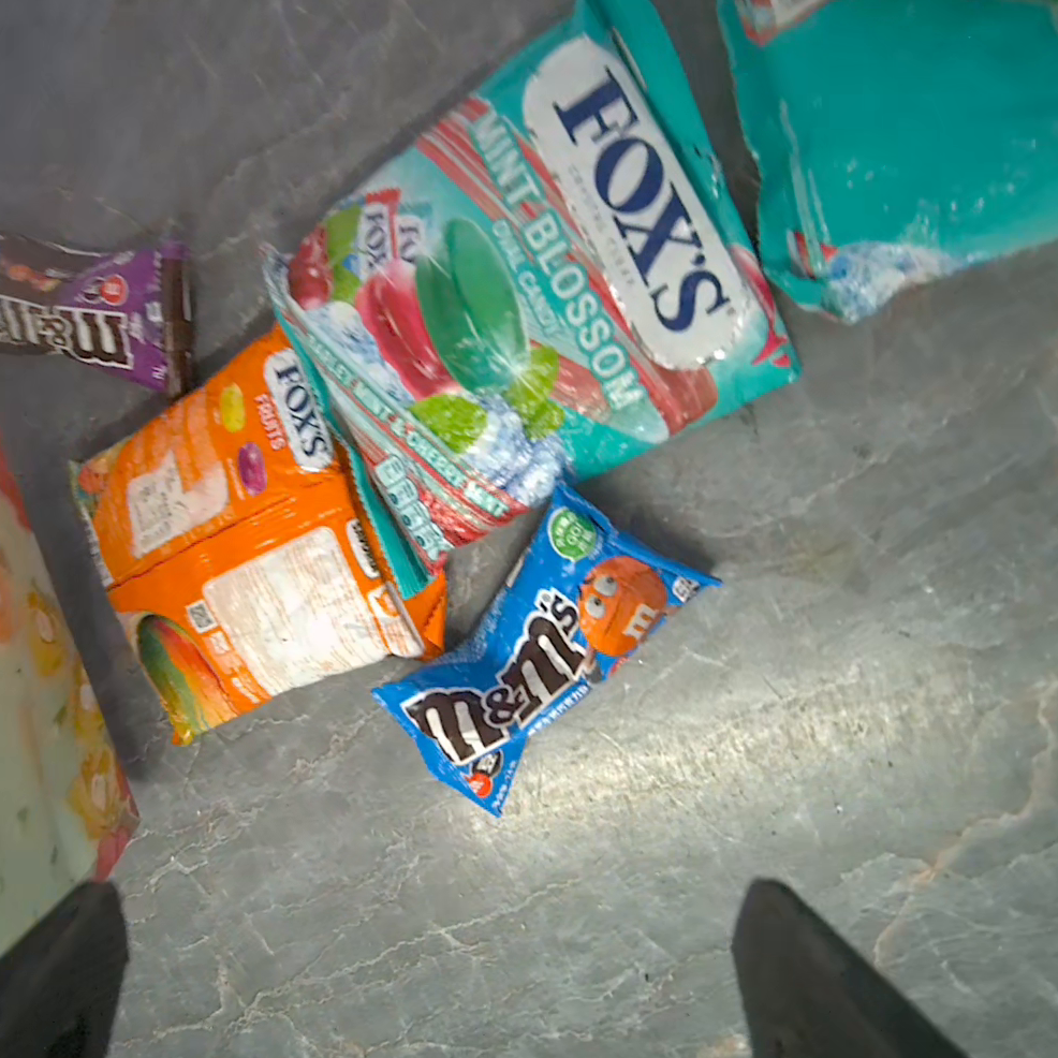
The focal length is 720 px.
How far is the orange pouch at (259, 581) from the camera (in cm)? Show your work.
Actual span ≈ 11.7 cm
Endpoints: (154, 421), (322, 677)
Span in the image = sqrt((322 - 154)^2 + (677 - 421)^2) = 306 px
Distance = focal length * actual span / span in the image = 720 * 11.7 / 306 = 27.5 cm
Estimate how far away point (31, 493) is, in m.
0.36
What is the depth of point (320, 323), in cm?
25.0
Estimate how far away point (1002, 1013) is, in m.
0.24
